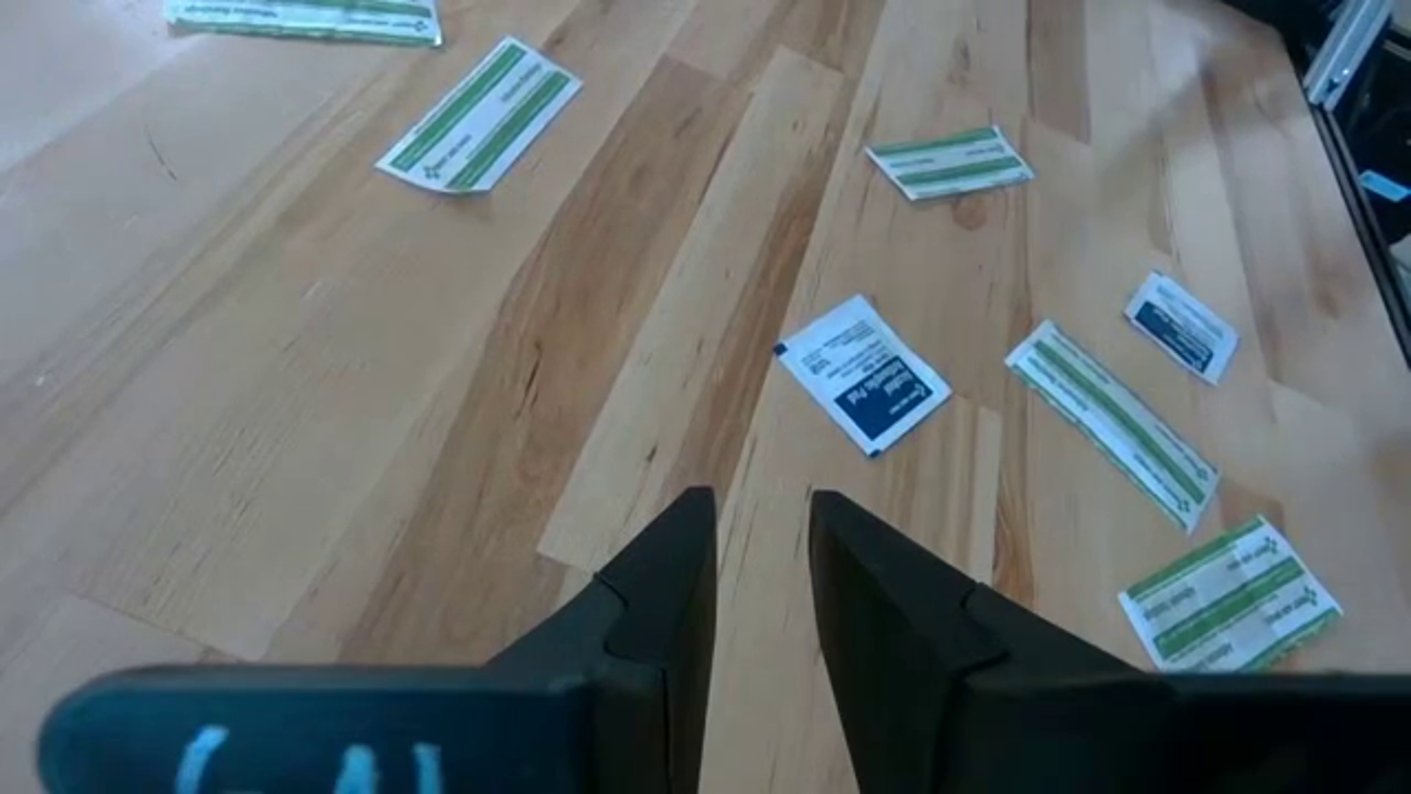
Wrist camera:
true width of the blue-marked packet at pixel (860, 371) ... 51 millimeters.
viewer distance to the blue-marked packet at pixel (860, 371) ... 252 millimeters.
